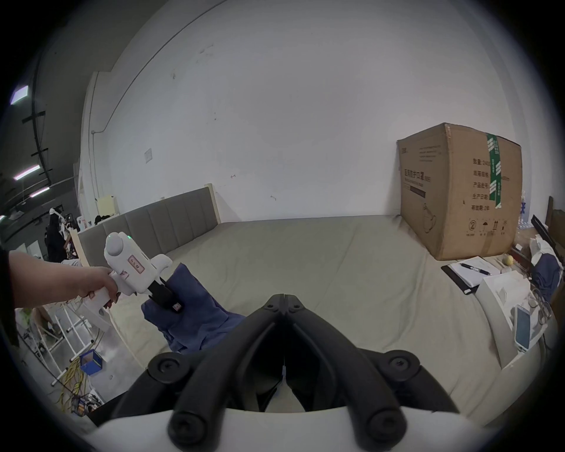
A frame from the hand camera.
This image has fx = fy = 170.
relative depth point [207, 201] wrt point [410, 227] - 24.0 inches
direct distance point [410, 227]–point [314, 302] - 29.1 inches
lens-to-point [297, 144] distance - 42.1 inches
